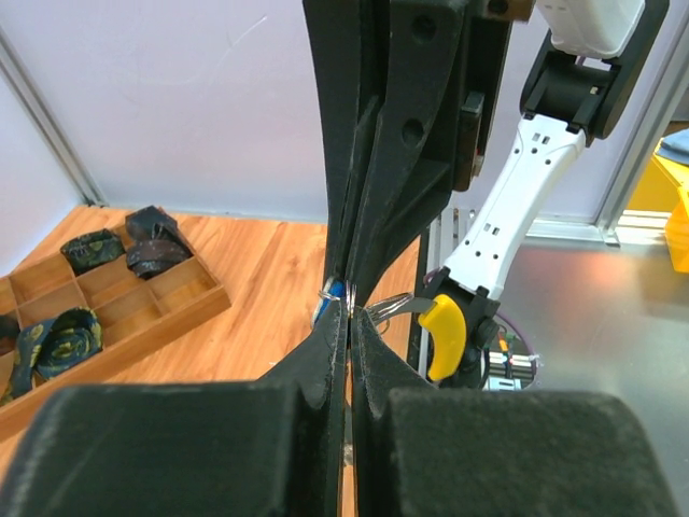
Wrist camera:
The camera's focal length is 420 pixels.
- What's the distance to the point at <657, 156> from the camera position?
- 1.052 meters
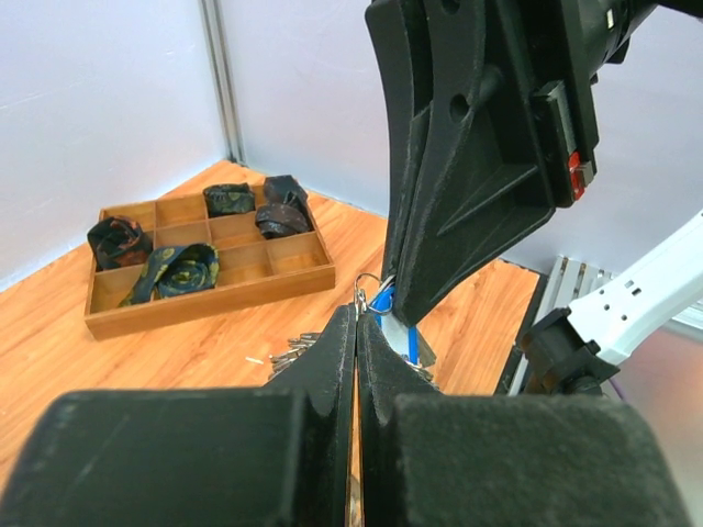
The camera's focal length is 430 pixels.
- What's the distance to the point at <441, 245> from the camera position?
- 0.161 meters
